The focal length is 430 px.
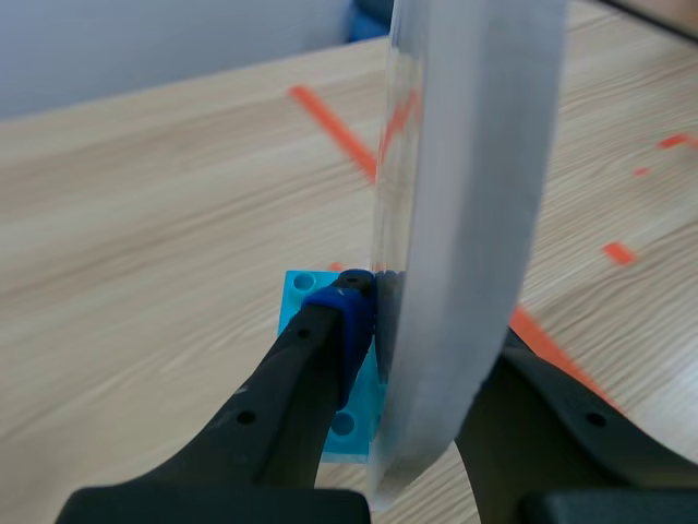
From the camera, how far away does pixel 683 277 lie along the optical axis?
314mm

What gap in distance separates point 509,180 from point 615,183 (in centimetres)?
38.4

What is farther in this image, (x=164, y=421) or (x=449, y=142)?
(x=164, y=421)

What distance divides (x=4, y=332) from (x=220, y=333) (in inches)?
5.06

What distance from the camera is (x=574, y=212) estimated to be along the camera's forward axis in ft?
1.156

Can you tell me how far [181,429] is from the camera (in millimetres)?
227

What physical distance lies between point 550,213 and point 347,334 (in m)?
0.278

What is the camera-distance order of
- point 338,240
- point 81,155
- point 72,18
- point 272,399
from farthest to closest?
point 72,18 → point 81,155 → point 338,240 → point 272,399

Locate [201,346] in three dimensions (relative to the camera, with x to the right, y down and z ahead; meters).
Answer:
(-0.091, 0.046, 0.258)

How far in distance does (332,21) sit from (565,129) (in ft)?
4.595

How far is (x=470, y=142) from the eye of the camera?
0.064 m

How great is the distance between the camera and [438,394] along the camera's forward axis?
0.289 ft

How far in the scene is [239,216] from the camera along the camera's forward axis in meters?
0.327

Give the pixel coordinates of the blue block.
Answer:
(293, 299)

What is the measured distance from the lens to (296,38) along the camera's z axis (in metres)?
1.371

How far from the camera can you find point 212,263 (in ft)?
0.975

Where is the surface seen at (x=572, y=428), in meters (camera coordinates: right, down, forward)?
(0.041, 0.030, 0.080)

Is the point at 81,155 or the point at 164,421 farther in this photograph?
the point at 81,155
